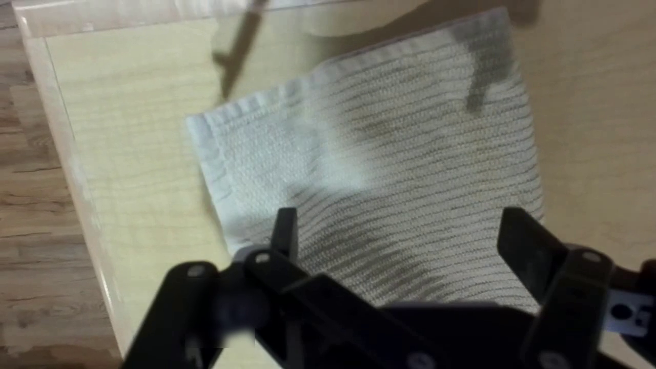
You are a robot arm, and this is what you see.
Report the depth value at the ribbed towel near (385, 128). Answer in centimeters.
21.9 cm.
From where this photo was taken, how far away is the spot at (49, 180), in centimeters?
117.0 cm.
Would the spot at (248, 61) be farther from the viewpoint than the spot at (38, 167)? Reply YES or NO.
NO.
